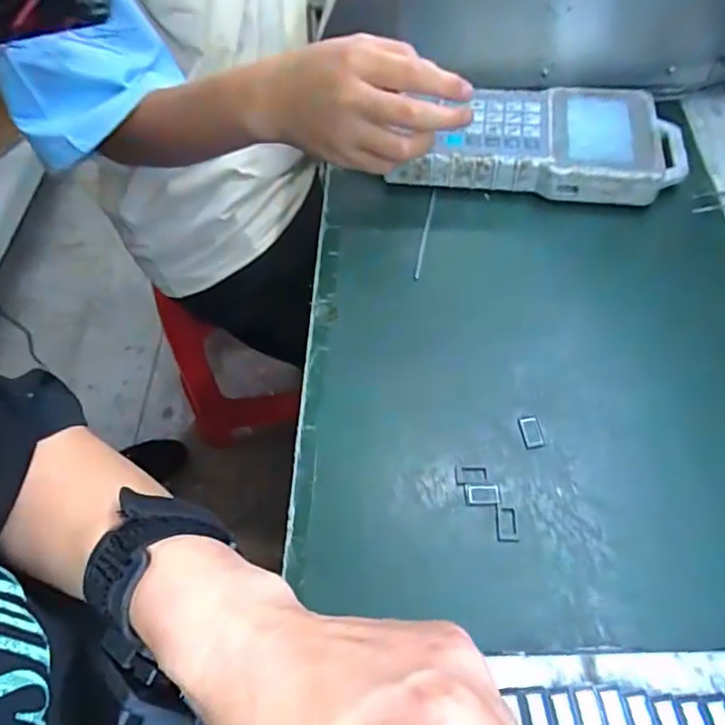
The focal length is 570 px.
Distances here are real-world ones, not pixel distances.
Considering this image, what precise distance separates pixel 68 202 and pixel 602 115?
47.85 inches

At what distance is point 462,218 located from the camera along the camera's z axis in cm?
43.9

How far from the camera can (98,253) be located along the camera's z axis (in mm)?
1358

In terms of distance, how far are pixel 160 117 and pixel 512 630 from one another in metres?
0.467

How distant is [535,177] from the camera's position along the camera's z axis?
1.399ft

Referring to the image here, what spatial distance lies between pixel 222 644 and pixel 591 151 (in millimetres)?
405

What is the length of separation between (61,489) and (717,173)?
0.491 m

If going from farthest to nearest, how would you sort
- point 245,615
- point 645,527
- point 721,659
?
point 645,527, point 721,659, point 245,615

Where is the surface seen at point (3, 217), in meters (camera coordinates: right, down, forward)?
(-0.806, -0.326, 1.277)

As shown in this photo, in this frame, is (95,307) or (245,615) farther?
(95,307)

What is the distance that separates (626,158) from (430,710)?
39.6cm

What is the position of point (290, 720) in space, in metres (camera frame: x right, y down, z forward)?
(-0.021, 0.106, 0.169)

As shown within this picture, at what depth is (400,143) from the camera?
14.93 inches

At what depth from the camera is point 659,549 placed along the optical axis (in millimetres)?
304

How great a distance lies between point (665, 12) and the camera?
44.6 centimetres

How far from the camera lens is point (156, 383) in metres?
1.274

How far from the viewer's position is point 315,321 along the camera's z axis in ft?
1.311

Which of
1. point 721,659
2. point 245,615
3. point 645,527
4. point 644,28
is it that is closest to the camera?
point 245,615

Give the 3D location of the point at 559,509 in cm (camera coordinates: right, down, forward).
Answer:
(11.1, 8.3, 32.1)

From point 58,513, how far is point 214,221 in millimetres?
434

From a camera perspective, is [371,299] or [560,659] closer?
[560,659]

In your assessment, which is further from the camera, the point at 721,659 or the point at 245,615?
the point at 721,659

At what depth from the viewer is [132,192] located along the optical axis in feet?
2.082
